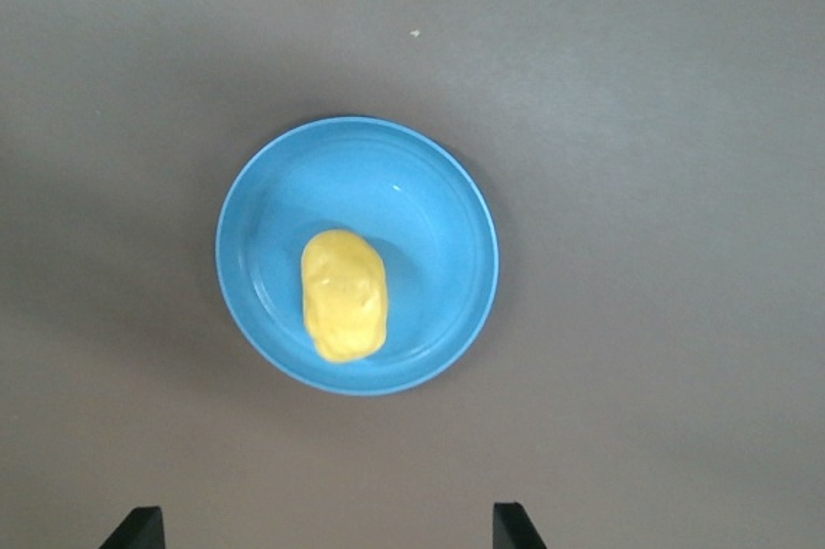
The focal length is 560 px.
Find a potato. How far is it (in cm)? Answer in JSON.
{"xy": [343, 294], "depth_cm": 36.8}
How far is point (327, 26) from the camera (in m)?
0.361
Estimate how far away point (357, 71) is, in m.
0.367
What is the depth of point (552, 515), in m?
0.457
